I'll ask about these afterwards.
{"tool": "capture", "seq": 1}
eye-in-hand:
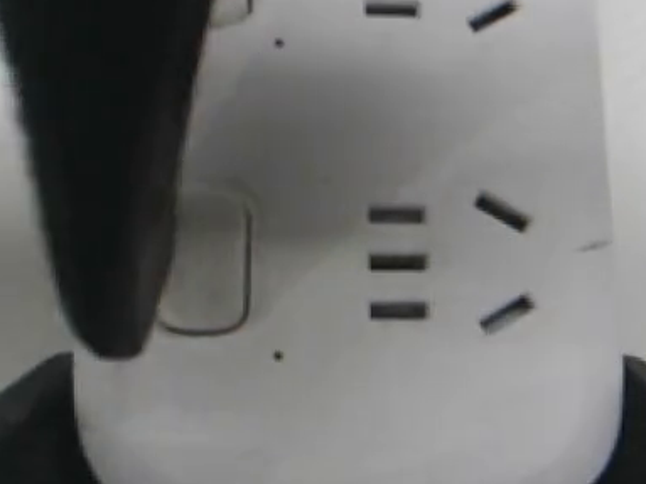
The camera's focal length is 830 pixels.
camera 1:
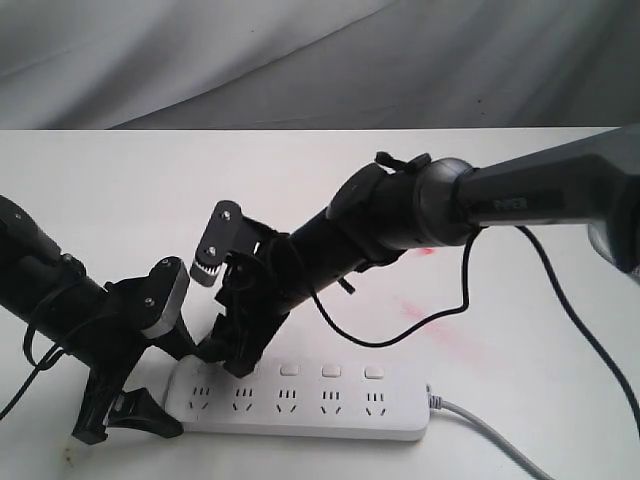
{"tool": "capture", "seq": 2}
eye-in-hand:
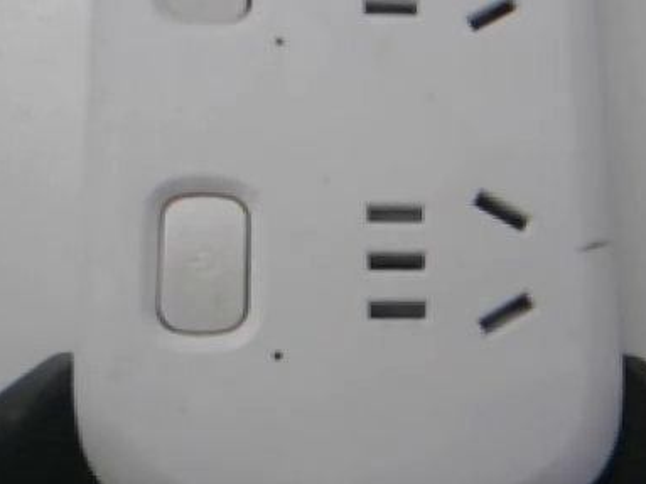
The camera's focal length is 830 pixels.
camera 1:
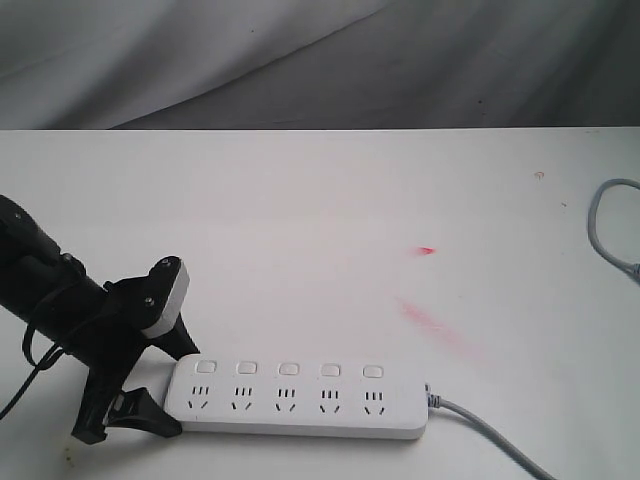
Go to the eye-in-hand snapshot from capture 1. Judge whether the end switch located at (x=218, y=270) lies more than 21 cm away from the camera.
Nope.
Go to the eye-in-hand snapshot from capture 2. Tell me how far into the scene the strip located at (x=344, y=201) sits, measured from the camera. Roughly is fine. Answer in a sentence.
From where the picture was taken, the strip located at (x=344, y=201) is about 10 cm away.
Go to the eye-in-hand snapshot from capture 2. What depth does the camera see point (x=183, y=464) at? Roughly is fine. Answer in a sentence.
Point (x=183, y=464) is at a depth of 9 cm.
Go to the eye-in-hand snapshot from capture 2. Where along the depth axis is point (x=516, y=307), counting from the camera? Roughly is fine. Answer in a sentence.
Point (x=516, y=307) is at a depth of 10 cm.
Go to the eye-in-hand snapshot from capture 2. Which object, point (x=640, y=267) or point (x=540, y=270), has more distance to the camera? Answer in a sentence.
Between point (x=640, y=267) and point (x=540, y=270), the one lying at greater depth is point (x=640, y=267).
